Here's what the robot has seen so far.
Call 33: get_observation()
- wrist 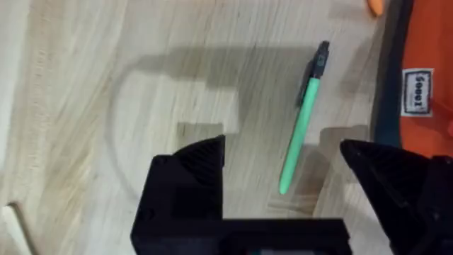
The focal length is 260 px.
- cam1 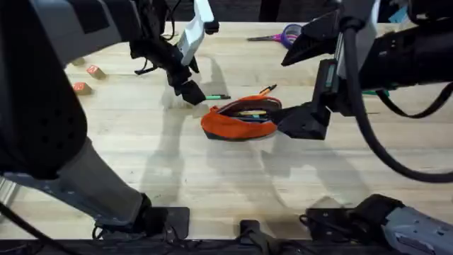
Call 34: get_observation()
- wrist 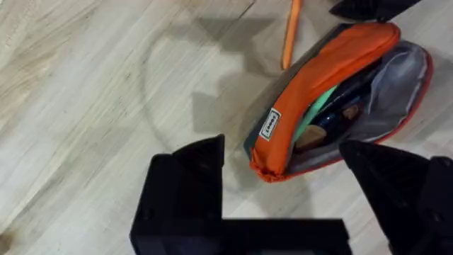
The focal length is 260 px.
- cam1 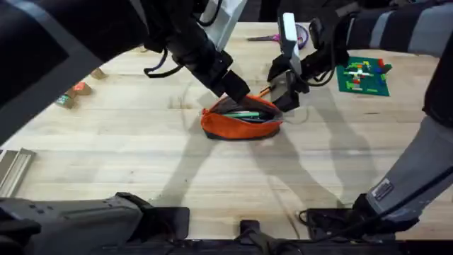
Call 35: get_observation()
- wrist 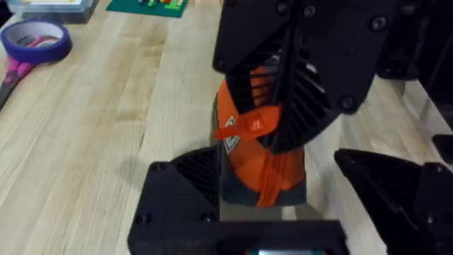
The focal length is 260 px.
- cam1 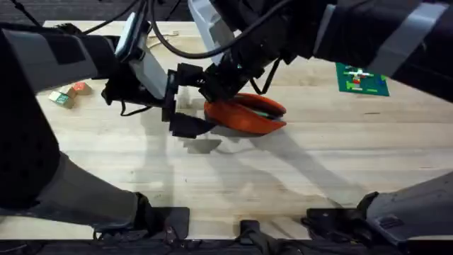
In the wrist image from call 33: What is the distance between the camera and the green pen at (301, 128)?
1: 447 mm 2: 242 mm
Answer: 2
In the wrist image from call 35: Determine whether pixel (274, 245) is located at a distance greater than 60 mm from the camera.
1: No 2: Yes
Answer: 2
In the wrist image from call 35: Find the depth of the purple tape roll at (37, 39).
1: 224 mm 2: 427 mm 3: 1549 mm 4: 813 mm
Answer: 2
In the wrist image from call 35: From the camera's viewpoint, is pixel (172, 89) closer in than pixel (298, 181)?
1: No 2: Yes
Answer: 1
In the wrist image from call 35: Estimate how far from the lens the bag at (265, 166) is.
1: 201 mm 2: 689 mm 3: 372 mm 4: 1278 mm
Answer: 1
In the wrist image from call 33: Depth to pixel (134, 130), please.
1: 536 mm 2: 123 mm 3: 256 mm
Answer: 3
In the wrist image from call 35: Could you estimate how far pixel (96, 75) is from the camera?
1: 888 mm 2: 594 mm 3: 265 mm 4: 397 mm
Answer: 4
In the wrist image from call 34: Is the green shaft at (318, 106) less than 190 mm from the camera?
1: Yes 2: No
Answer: 2
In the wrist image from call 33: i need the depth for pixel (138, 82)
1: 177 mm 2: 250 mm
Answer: 2
